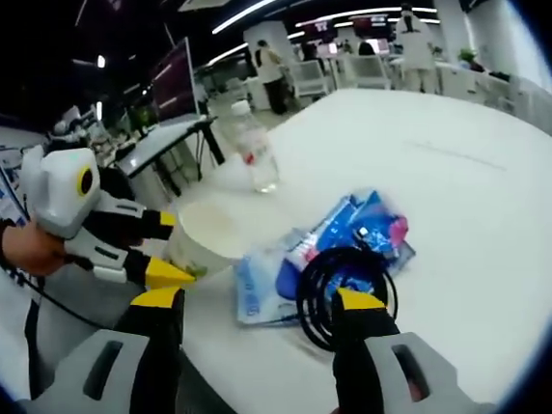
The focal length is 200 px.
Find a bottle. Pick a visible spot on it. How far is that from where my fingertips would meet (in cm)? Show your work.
Where the fingertips would meet: pixel (269, 277), depth ≈ 12.8 cm
Bottle: pixel (253, 144), depth ≈ 34.4 cm
Ahead = object depth - fingertip depth = 34.4 - 12.8 = 21.6 cm
Right of the fingertips ≈ -0.9 cm
Down from the fingertips ≈ -14.1 cm
Straight-line distance = √(ahead² + right² + down²) = √(21.6² + (-0.9)² + (-14.1)²) = 25.8 cm
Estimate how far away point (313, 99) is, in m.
3.032
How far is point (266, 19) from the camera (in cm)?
309.9
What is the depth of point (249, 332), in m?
0.195
